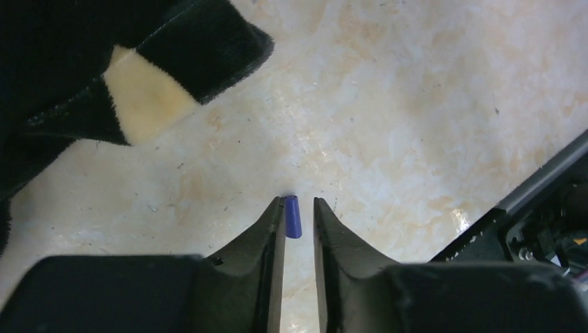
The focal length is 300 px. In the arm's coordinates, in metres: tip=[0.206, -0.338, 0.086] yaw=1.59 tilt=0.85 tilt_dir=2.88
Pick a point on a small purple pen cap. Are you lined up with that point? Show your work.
Small purple pen cap: at (290, 200)
Spot straight below the gripper: (267, 186)
Gap right in the image ~ 0.016 m
Gap up in the image ~ -0.011 m
Image right, in the arm's axes = (cos(yaw), sin(yaw)) = (cos(1.59), sin(1.59)) = (-0.019, 1.000)
Image up, in the arm's axes = (-sin(yaw), cos(yaw)) = (-1.000, -0.019)
Move = gap right * image right + gap up * image up = 0.016 * (-0.019, 1.000) + (-0.011) * (-1.000, -0.019) = (0.011, 0.016) m
New position = tip + move = (0.206, -0.338) + (0.011, 0.016) = (0.217, -0.322) m
Length of the move = sqrt(0.011**2 + 0.016**2) = 0.019 m
Lined up (within 0.02 m)? 0.019 < 0.02, so yes
